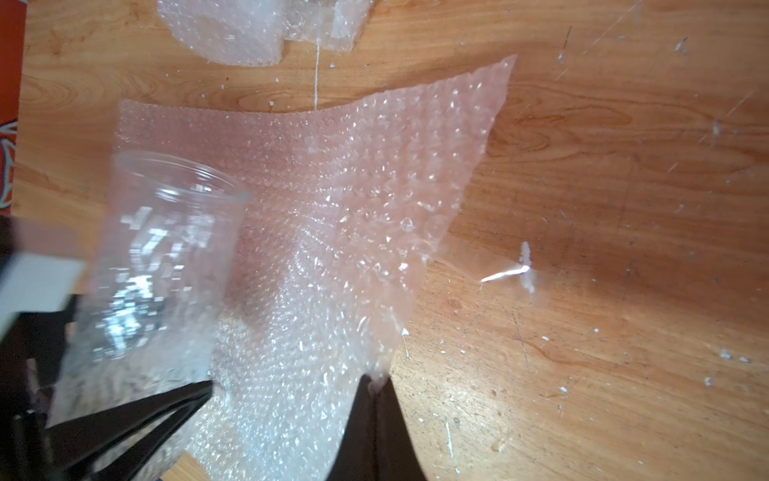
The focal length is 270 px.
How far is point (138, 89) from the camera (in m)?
0.304
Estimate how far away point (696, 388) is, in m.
0.133
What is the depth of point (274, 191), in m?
0.224
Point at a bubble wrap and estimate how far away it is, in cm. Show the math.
Location: (236, 32)
Endpoints: (172, 33), (360, 33)
Size in the image = 360 - 172 = 188 px
True size ~ 14.0 cm
Depth = focal length * true size / size in the image = 270 * 14.0 / 188 = 20.1 cm
